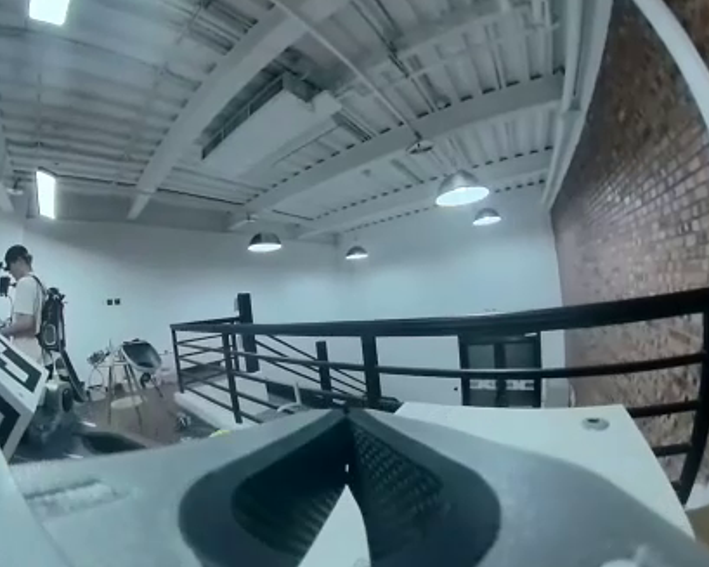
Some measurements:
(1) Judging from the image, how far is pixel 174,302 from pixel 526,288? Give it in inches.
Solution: 269.4 in
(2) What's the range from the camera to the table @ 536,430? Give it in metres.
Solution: 0.482 m
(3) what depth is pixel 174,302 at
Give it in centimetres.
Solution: 392.3 cm
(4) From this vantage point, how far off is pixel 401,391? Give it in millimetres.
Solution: 6152 mm
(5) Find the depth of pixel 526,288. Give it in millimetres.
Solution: 5088 mm
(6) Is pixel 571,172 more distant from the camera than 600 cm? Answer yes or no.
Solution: no
